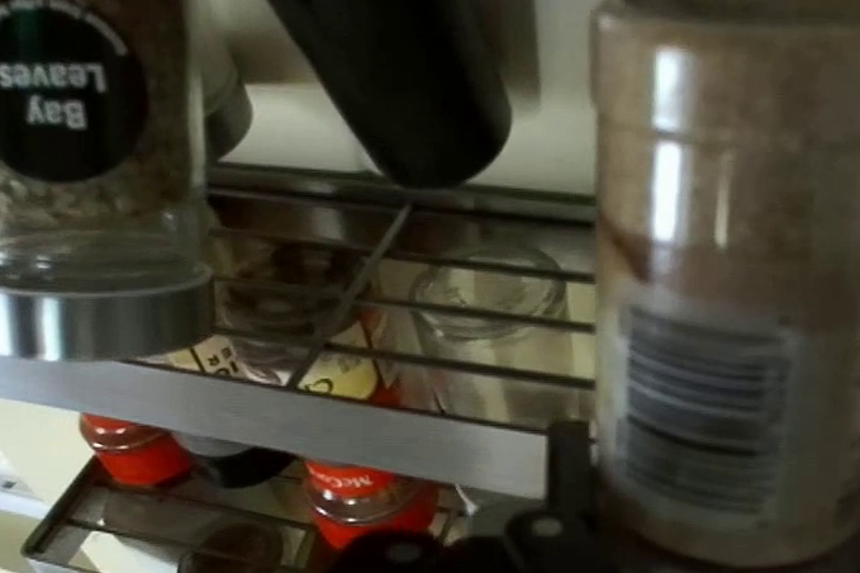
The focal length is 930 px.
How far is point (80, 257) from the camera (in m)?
0.171
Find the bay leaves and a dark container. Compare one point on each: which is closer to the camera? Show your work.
Bay leaves: pixel (60, 112), depth ≈ 16.0 cm
Dark container: pixel (419, 86), depth ≈ 20.0 cm
Compare the depths: 16.0 < 20.0
Closer: bay leaves
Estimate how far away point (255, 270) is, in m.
0.267
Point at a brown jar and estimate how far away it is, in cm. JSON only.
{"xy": [758, 227], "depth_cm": 10.8}
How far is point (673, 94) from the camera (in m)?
0.105
